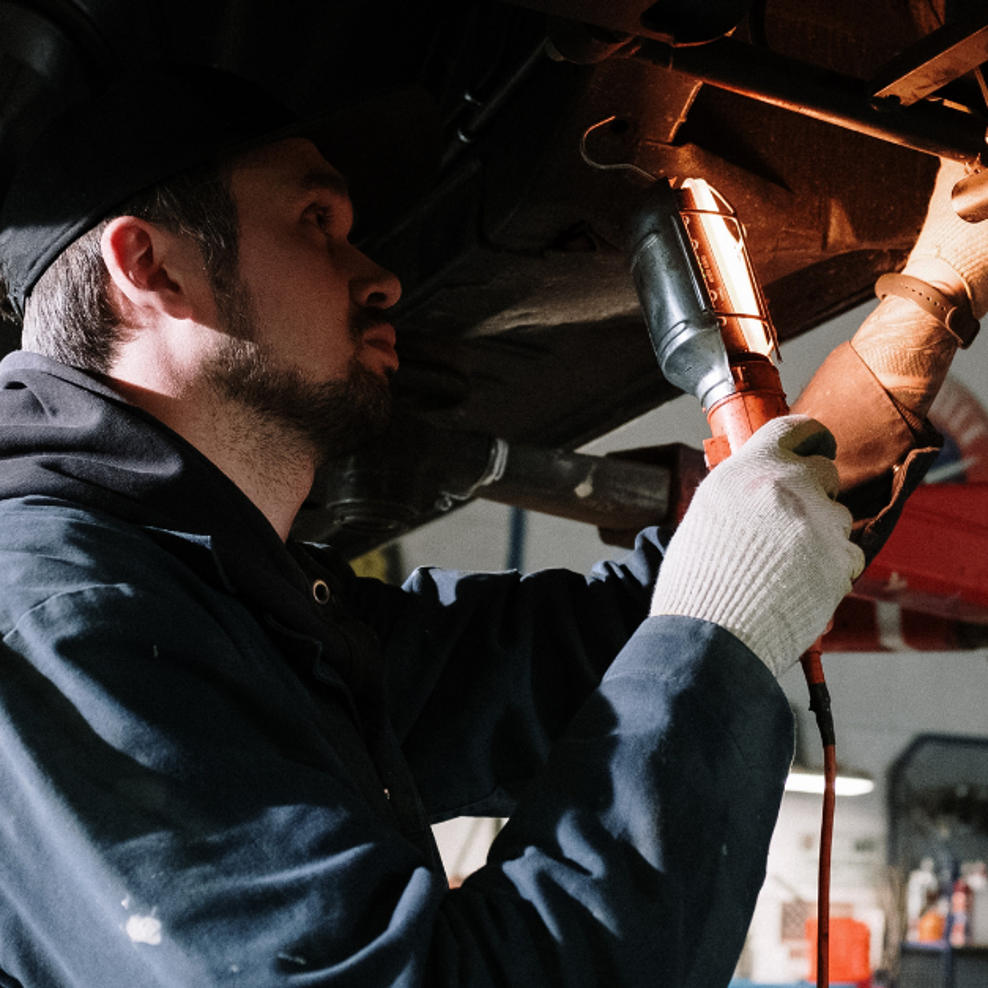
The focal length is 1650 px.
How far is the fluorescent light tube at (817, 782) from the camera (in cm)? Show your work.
Edge pixels: (785, 780), (874, 787)
Real size ≈ 34.8 cm
Size in pixels = √((874 - 785)² + (787 - 780)²) = 89 px
Depth = focal length · real size / size in pixels = 1650 · 34.8 / 89 = 645.2 cm
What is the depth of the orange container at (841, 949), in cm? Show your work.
Edge pixels: (837, 915), (837, 982)
Real size ≈ 24.8 cm
Size in pixels = 982 - 915 = 67 px
Depth = focal length · real size / size in pixels = 1650 · 24.8 / 67 = 610.7 cm
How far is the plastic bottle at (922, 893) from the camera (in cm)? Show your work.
Edge pixels: (922, 858), (916, 938)
Real size ≈ 31.3 cm
Size in pixels = √((922 - 916)² + (938 - 858)²) = 80 px
Depth = focal length · real size / size in pixels = 1650 · 31.3 / 80 = 645.6 cm
